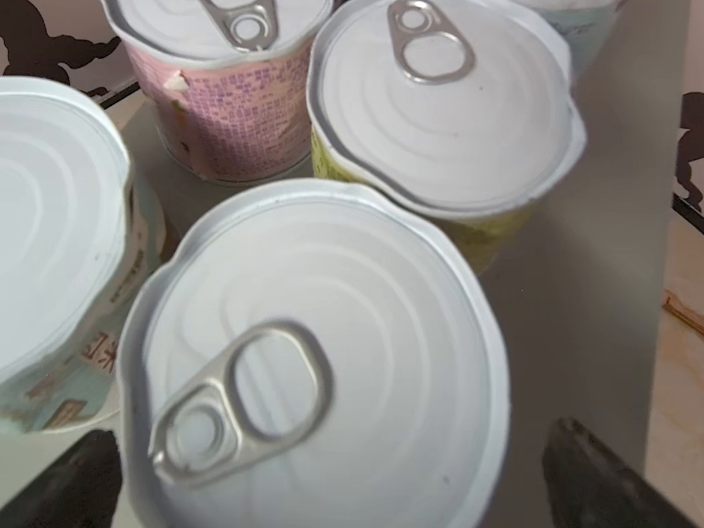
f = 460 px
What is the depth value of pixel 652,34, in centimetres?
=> 21.1 centimetres
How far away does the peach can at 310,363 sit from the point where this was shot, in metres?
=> 0.092 metres
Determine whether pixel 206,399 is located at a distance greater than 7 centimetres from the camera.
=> yes
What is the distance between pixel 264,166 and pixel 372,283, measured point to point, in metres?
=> 0.084 metres
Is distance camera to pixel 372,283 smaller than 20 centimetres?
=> yes
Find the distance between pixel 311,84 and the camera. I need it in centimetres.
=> 11.7 centimetres
